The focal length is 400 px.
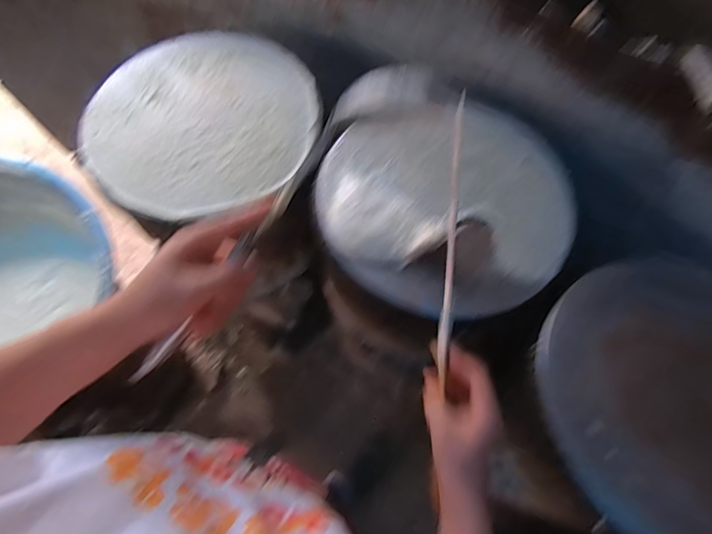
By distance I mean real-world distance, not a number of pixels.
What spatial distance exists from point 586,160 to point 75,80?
1127 mm

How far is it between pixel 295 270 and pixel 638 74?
0.728 meters

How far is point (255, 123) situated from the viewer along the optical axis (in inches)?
25.57

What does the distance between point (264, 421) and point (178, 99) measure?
101.8 centimetres

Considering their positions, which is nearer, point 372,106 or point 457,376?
point 372,106

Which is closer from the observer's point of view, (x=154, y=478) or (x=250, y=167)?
(x=154, y=478)

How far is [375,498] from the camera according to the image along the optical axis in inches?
43.87

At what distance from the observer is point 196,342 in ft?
4.472

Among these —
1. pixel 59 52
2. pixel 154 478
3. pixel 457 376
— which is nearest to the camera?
pixel 154 478

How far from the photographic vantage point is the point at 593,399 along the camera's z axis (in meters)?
0.515

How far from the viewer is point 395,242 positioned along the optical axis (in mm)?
548

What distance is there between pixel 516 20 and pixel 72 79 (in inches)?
38.17

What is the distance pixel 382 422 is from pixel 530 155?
0.893 meters

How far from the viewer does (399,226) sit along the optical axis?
0.553 meters

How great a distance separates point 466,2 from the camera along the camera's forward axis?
64.2 cm

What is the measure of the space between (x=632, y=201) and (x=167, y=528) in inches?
32.56

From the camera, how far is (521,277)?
0.553 meters

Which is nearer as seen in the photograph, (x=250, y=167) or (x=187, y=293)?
(x=187, y=293)

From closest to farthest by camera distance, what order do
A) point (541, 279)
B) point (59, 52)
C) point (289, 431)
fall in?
point (541, 279) → point (59, 52) → point (289, 431)

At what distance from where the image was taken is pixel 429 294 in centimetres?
53.6

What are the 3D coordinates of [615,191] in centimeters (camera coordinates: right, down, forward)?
(47.3, -13.6, 73.1)

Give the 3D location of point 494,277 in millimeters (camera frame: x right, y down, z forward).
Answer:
(190, 15, 554)

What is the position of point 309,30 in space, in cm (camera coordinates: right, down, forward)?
(-9.6, -48.9, 83.1)
